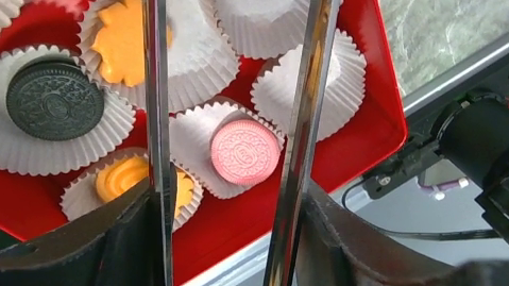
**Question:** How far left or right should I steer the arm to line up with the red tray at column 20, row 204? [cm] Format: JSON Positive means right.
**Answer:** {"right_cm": -10.8}

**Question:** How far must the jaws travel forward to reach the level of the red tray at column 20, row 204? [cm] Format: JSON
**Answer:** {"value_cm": 1.8}

